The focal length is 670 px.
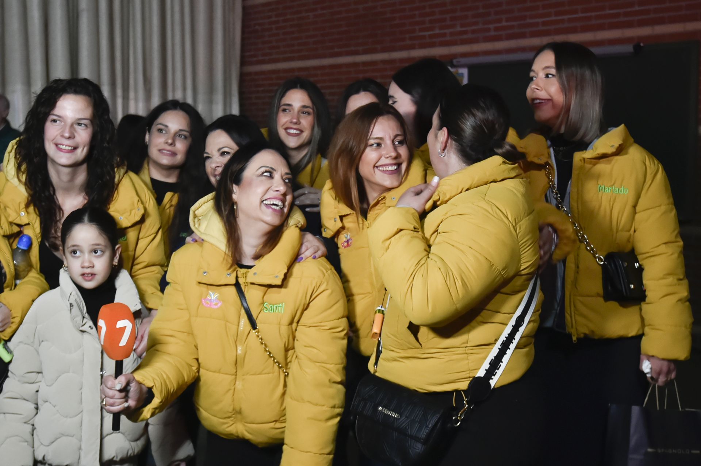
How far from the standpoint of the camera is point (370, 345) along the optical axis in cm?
245

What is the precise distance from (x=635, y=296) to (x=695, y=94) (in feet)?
12.2

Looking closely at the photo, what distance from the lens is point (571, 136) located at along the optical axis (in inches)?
99.5

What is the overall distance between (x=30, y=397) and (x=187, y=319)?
0.81 meters

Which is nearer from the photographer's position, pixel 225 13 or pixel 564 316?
pixel 564 316

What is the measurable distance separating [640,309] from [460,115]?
3.77 ft

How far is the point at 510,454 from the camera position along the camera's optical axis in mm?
1745

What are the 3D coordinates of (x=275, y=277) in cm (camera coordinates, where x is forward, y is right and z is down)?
(219, -25, 14)

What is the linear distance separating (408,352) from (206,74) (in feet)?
20.4

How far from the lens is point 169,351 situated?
224 centimetres

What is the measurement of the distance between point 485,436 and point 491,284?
0.41 metres

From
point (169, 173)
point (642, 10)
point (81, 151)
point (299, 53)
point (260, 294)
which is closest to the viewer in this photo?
point (260, 294)

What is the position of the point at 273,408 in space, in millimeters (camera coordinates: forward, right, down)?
(2205, -254, 579)

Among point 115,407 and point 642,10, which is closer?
point 115,407

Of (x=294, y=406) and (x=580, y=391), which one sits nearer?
(x=294, y=406)

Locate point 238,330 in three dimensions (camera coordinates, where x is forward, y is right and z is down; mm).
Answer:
(2227, -372, 324)

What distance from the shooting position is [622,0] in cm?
559

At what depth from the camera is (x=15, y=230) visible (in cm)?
276

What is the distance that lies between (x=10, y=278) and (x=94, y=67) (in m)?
4.18

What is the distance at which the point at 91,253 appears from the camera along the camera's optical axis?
2645 mm

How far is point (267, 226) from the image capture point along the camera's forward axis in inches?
92.4

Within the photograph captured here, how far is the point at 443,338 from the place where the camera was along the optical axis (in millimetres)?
1808

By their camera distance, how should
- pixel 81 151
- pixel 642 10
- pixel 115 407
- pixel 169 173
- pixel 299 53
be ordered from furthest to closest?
pixel 299 53, pixel 642 10, pixel 169 173, pixel 81 151, pixel 115 407
